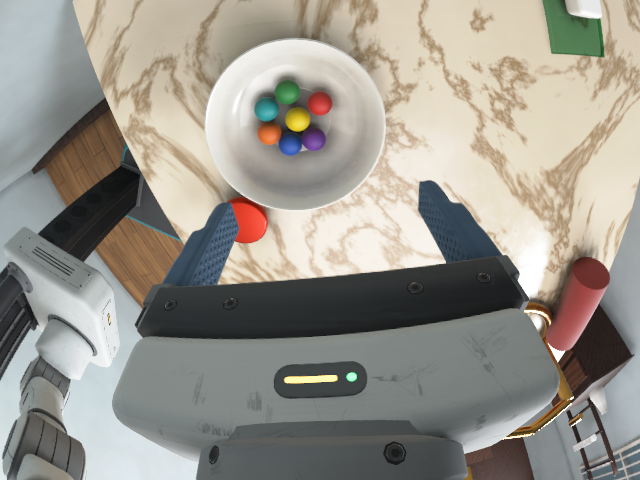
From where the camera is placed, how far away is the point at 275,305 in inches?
2.83

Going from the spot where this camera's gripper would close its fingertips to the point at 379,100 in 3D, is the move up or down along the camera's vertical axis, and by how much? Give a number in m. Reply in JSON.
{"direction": "up", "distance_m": 0.112}

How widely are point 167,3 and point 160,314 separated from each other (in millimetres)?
358

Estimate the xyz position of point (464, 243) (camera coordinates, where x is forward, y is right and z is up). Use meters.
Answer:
(0.102, 0.058, -0.001)

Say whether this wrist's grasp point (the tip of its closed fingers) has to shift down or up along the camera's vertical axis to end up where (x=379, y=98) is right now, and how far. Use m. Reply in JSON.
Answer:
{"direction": "up", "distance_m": 0.113}

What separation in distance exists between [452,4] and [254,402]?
0.384 m

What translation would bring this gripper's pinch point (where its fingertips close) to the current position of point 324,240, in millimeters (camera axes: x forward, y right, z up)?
(247, 3, -21)

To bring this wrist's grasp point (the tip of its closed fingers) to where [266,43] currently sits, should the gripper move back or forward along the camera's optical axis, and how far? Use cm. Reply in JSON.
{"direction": "forward", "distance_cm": 4.6}

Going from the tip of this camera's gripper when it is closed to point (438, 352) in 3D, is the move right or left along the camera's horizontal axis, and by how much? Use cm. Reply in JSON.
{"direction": "right", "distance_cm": 2.2}

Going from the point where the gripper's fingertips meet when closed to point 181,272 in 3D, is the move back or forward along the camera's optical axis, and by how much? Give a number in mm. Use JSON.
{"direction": "back", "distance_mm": 54}

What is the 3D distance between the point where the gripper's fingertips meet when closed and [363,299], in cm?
10.0

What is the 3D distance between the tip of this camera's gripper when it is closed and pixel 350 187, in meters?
0.144

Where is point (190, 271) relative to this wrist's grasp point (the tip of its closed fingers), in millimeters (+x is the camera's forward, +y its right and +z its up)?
(-53, -58, -34)

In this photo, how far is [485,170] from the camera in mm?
339

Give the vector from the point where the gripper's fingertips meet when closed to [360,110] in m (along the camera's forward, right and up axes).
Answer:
(0.118, 0.041, 0.120)

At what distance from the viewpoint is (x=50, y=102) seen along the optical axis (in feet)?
1.648

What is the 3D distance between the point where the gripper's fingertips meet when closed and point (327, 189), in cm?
15.9

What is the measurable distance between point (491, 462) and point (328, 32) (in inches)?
141.24

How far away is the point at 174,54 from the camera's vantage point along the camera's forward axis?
0.253 meters

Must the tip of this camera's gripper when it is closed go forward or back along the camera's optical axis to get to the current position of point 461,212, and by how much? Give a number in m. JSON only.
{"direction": "back", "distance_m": 0.043}
